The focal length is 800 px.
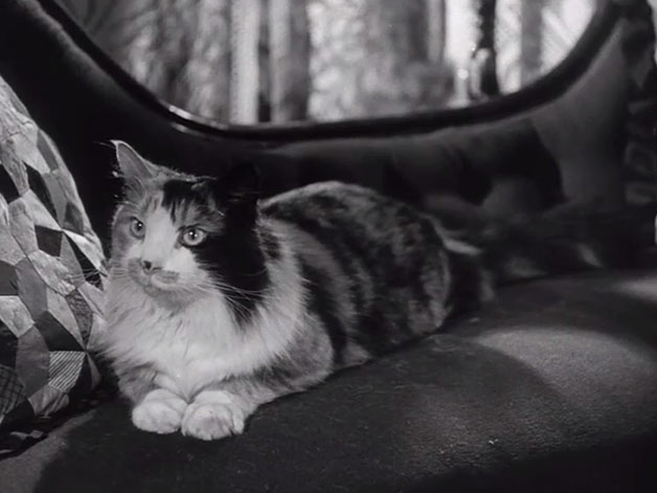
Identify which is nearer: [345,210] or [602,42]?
[345,210]

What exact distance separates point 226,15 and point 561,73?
146 centimetres

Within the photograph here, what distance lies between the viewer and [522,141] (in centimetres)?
168

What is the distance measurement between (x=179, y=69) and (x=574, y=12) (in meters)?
1.46

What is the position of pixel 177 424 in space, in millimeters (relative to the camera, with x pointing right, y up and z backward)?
(-161, -190, -850)

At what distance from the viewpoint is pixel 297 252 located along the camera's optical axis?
3.54ft

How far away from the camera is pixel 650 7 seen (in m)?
1.78

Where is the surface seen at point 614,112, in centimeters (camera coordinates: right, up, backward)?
(62, 29, -173)

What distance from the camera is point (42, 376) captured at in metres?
0.78

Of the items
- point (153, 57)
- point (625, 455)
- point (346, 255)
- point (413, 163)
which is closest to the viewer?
point (625, 455)

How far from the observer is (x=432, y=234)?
1364 mm

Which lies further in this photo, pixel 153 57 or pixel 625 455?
pixel 153 57

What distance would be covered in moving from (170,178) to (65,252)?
15 centimetres

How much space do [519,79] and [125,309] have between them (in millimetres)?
2463

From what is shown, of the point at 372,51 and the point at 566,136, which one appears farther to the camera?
the point at 372,51

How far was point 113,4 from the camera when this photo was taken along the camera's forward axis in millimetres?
2475

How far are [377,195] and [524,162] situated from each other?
446 mm

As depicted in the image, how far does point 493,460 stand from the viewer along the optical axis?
839 mm

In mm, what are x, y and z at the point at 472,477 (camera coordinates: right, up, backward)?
(148, -237, -818)

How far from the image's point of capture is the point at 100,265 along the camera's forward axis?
951 mm

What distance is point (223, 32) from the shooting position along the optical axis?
2843 millimetres

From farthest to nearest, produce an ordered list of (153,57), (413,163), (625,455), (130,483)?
1. (153,57)
2. (413,163)
3. (625,455)
4. (130,483)

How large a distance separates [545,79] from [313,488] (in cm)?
129
